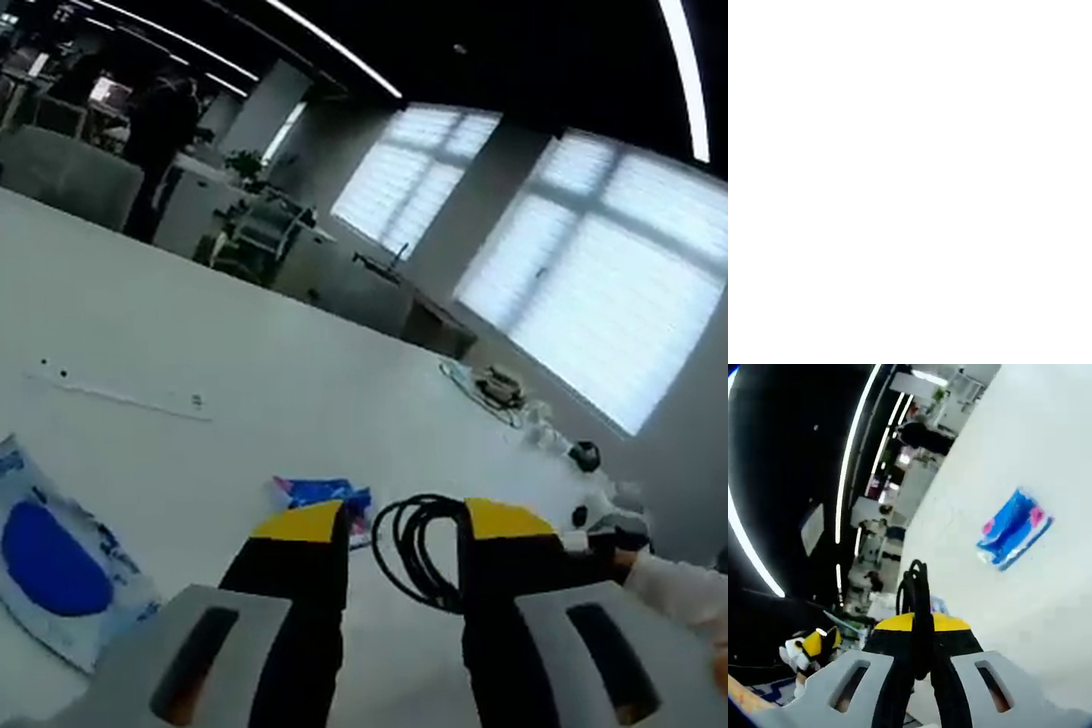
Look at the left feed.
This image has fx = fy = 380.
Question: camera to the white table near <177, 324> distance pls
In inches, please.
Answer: 24.7 inches

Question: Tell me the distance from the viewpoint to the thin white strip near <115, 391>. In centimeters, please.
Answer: 40.1 centimeters

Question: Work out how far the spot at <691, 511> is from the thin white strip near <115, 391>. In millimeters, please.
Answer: 2416 millimeters

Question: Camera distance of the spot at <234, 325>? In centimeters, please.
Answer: 75.9 centimeters

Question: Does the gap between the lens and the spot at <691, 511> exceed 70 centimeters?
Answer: Yes

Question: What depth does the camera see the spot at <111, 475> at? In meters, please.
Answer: 0.307 meters

